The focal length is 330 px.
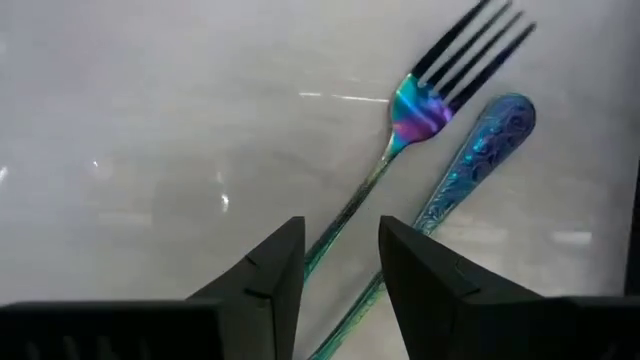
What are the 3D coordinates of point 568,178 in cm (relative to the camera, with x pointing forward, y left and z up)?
(13.4, -10.4, -0.1)

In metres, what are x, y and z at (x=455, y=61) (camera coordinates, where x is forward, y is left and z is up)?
(0.124, -0.053, 0.044)

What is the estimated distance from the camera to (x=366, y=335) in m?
0.13

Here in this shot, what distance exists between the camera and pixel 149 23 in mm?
114

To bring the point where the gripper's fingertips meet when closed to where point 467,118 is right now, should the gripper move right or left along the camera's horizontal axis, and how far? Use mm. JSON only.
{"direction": "right", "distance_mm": 48}

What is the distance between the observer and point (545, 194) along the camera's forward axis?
0.440 ft

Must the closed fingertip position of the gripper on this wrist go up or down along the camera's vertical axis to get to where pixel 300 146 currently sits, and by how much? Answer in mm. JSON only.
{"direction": "up", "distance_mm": 30}

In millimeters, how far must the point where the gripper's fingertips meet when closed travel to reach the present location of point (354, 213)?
20

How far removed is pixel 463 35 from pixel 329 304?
0.383ft

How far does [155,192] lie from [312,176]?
5.8 cm

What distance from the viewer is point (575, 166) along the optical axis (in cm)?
13.3

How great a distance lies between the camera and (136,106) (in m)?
0.12

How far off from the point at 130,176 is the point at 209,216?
0.03 metres

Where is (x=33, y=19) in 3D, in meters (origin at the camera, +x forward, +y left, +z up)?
(0.111, 0.098, 0.054)

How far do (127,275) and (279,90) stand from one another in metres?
0.09

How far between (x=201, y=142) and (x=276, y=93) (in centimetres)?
3.3

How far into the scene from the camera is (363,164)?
4.98 inches

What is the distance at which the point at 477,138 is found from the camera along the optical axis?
0.411 feet

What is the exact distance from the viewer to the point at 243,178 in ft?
0.40

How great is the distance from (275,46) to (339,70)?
0.03 metres

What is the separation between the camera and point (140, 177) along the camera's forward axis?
11.8 centimetres

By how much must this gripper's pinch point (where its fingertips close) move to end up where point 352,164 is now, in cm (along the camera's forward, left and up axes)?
(1.7, -0.3, 2.3)
